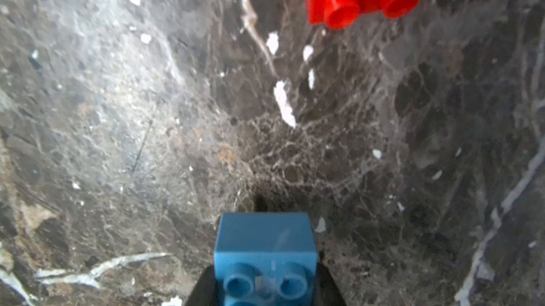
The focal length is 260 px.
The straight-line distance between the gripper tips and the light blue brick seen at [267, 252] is 21 mm.
